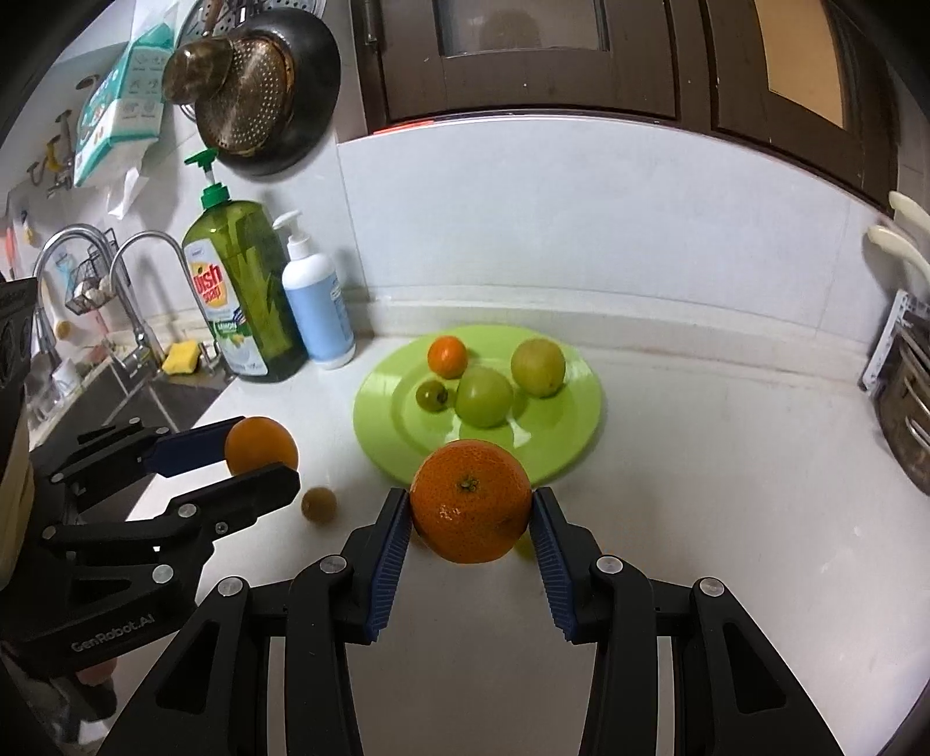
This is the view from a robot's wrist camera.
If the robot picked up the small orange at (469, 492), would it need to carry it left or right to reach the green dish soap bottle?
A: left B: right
A
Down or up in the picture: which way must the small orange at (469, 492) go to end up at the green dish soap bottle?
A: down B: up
B
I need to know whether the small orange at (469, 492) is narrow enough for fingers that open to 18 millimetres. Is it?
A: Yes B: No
B
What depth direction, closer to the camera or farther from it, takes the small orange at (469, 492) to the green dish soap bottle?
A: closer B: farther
B
